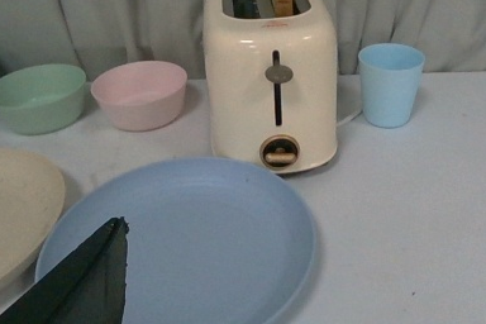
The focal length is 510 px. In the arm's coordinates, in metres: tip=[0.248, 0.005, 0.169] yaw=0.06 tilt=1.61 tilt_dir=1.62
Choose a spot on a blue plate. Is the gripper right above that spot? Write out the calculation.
Blue plate: pixel (181, 253)
Going straight down, the gripper lands: below the image
Gap right in the image ≈ -0.093 m
Gap up in the image ≈ 0.251 m
Image right, in the arm's axes = (cos(yaw), sin(yaw)) = (cos(0.06), sin(0.06)) = (0.998, 0.060)
Image up, in the arm's axes = (-sin(yaw), cos(yaw)) = (-0.060, 0.998)
Move = gap right × image right + gap up × image up = -0.093 × (0.998, 0.060) + 0.251 × (-0.060, 0.998) = (-0.108, 0.245) m
Goal = tip + move = (0.248, 0.005) + (-0.108, 0.245) = (0.140, 0.250) m
Distance to move = √((-0.108)² + 0.245²) = 0.268 m
Lined up (within 0.02 m)? 0.268 ≥ 0.02, so no
